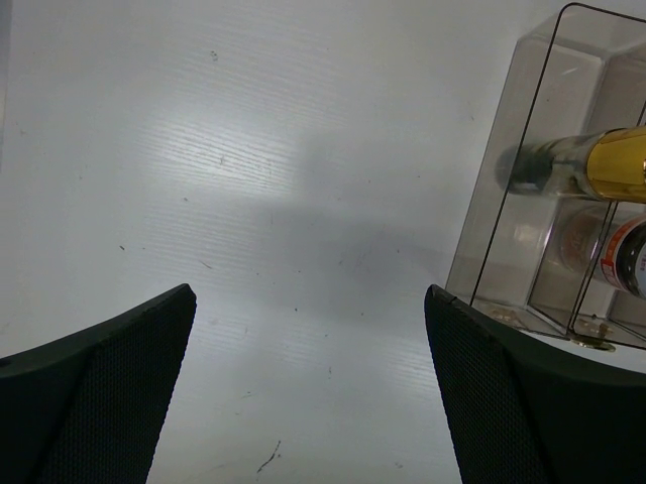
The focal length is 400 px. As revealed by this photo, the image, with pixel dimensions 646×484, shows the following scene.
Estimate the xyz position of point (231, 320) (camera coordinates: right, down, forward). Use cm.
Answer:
(-8.0, 6.6, 34.9)

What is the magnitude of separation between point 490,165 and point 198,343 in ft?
0.973

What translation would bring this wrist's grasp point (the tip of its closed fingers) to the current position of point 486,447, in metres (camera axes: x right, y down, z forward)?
(0.044, 0.030, -0.059)

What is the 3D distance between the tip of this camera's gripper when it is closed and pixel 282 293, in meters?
0.201

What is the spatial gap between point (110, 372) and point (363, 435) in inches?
13.12

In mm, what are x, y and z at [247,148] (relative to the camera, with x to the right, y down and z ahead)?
(-61, -79, 323)

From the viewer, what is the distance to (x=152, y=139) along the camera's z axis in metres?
0.319

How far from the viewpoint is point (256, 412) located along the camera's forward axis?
1.202 feet

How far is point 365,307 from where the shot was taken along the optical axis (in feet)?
1.156

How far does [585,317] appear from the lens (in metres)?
0.362

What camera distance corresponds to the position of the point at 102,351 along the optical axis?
0.088 meters

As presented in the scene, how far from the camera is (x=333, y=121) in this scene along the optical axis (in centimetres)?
32.3

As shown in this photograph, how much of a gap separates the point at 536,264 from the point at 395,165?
0.157 metres

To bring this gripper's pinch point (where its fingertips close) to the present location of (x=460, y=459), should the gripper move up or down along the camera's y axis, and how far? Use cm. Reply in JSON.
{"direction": "down", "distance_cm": 4.2}

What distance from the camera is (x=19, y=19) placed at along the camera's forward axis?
0.299m

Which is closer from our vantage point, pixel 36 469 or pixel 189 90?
pixel 36 469

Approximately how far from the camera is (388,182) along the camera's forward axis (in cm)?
33.3

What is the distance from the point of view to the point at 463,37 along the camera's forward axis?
0.315m

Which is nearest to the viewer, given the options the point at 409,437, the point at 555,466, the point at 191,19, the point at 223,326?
the point at 555,466

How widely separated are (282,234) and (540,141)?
233 mm

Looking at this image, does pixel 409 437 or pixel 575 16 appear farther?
pixel 409 437

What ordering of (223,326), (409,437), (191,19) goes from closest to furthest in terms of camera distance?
1. (191,19)
2. (223,326)
3. (409,437)

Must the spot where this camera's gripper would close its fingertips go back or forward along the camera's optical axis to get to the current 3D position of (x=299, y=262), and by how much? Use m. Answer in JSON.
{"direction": "forward", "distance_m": 0.193}

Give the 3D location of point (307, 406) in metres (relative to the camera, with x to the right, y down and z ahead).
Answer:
(-0.015, 0.150, 0.367)

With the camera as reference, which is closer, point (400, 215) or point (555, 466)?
point (555, 466)

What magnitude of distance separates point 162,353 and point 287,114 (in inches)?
9.63

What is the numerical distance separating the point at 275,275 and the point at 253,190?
0.075 meters
